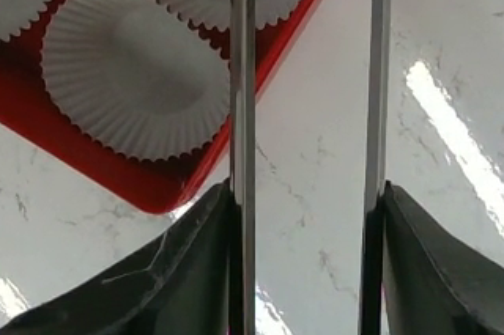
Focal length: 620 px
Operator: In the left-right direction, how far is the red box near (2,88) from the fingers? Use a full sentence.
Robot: For the fingers to line up with the red box near (2,88), the hand should shift 4.6 inches left.
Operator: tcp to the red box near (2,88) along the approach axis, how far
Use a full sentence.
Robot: The remaining forward travel before the fingers are even with the red box near (2,88) is 3.1 inches.
